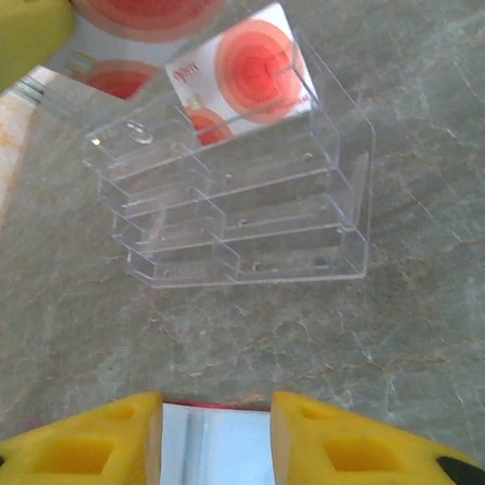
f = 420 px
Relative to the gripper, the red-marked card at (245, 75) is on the right.
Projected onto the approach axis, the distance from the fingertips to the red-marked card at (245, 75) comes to 0.19 m.
